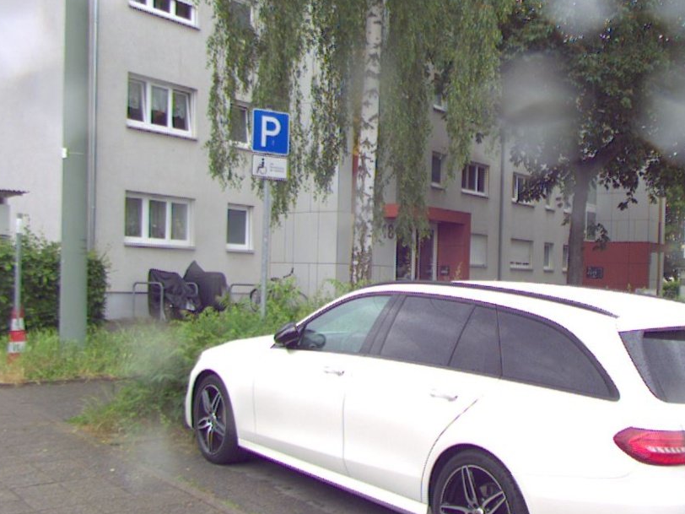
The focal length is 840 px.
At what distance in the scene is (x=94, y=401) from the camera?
8.46 m

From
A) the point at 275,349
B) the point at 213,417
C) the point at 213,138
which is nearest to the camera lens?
the point at 275,349

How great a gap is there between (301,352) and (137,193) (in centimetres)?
1549

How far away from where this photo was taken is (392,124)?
12.8 metres

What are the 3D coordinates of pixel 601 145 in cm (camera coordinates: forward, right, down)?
(2397, 756, -312)

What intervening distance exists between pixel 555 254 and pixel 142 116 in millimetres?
22181

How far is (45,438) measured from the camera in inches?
273

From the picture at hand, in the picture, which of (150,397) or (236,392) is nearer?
(236,392)

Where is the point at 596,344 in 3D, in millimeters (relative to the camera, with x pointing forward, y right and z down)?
(3902, 1219, 401)

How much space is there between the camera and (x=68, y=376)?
9885mm

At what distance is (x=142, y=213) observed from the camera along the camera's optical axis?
806 inches

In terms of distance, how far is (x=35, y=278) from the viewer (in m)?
13.4

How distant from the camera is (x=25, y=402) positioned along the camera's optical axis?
8.45m

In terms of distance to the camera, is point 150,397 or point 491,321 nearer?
point 491,321

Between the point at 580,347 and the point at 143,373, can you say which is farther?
the point at 143,373

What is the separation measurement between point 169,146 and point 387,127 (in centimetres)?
946

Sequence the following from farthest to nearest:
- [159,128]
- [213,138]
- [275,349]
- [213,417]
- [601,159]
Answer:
[601,159]
[159,128]
[213,138]
[213,417]
[275,349]

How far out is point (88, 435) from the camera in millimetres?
7060

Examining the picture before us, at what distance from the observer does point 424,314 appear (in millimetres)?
4899

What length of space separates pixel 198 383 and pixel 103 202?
1350 cm

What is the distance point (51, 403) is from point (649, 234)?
1422 inches

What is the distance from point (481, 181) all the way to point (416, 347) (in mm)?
28548

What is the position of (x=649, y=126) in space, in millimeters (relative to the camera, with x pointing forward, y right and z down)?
(23942, 8969, -3689)
